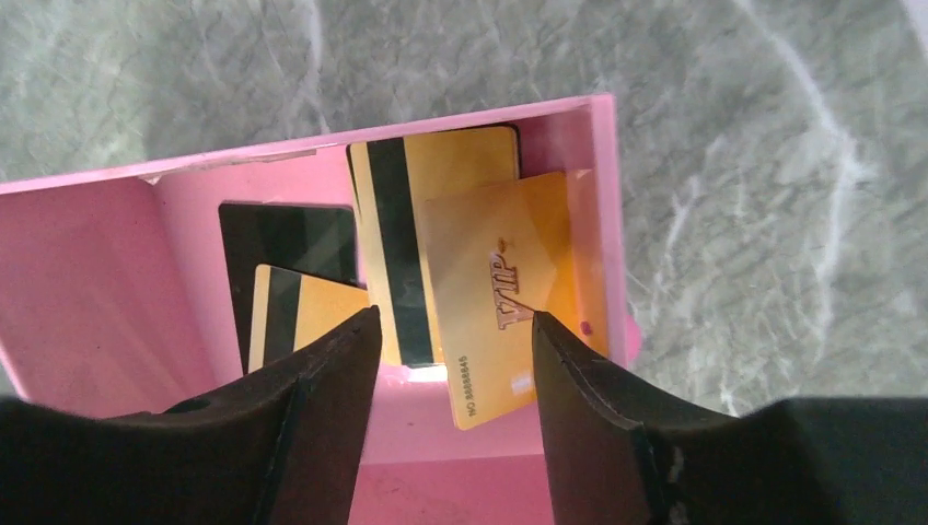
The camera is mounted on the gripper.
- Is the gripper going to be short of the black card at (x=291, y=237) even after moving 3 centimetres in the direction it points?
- yes
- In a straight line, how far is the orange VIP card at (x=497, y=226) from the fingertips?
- 3.4 centimetres
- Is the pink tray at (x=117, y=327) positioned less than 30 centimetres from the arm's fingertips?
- yes
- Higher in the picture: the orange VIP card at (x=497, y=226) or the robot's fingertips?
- the orange VIP card at (x=497, y=226)
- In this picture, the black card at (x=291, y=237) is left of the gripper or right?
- left
